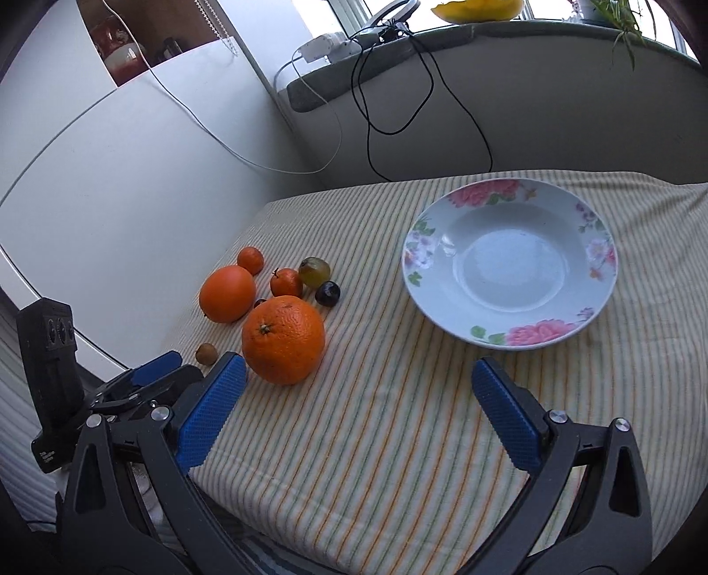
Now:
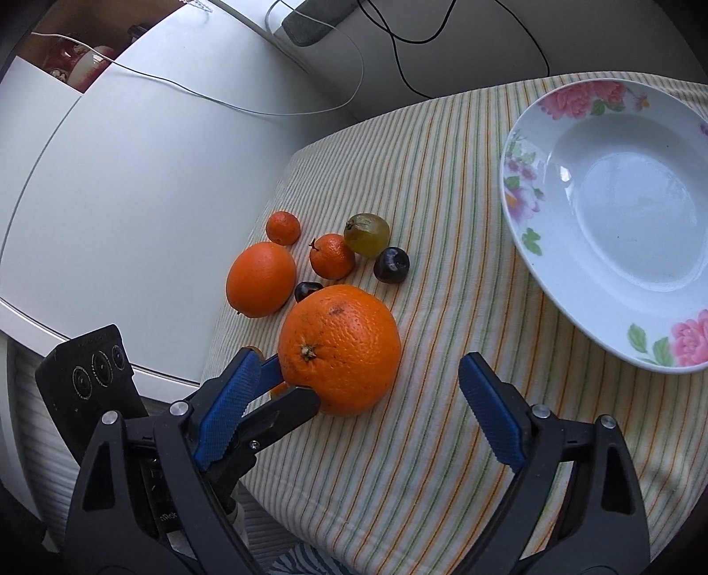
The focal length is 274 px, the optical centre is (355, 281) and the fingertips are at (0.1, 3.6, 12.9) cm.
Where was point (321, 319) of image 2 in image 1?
[277, 309]
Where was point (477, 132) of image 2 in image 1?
[407, 211]
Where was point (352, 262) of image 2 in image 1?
[300, 290]
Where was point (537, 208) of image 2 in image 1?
[425, 261]
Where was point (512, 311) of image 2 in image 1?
[402, 325]
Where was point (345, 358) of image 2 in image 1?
[288, 333]
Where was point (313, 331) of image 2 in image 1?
[270, 315]
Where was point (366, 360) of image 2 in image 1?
[301, 336]
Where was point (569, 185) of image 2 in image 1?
[453, 249]
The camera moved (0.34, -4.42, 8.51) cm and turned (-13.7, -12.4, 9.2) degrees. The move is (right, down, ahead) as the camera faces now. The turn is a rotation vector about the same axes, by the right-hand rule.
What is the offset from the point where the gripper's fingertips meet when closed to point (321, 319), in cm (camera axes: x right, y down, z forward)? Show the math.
Same point in image 1: (277, 309)
Lens distortion: small
With the camera's turn undone = (277, 309) rotated by (13.7, 12.4, -9.2) degrees = (338, 250)
Parallax in y = 250 - 319 = -69 px
Pixels from centre = 250 - 281 = -31 px
Depth = (focal length * move down - pixels from centre * move ahead) / parallax = (274 * (-4.42) - (-31) * 8.51) / (-69) = (-1211.08 - (-263.81)) / (-69) = -947.27 / (-69) = 13.7 cm
Right of the camera = (x - centre x) * depth / focal length = (321 - 355) * 13.7 / 274 = -1.7 cm
Down from the camera = (y - centre y) * depth / focal length = (319 - 281) * 13.7 / 274 = 1.9 cm
Offset = (right, down, depth) - fingertips = (-1.7, 1.9, 13.7) - (0.1, 3.6, 12.9) = (-1.8, -1.7, 0.8) cm
Is that point where the fingertips would close? maybe
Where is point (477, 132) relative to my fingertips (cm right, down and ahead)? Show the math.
Same point in image 1: (407, 211)
Lens distortion: too large to triangulate
Depth: about 19.1 cm
Right of the camera: about 10.4 cm
Down from the camera: about -12.7 cm
Offset = (right, down, depth) - fingertips = (10.4, -12.7, 19.1) - (0.1, 3.6, 12.9) = (10.3, -16.3, 6.2) cm
Is that point where the fingertips would close? no
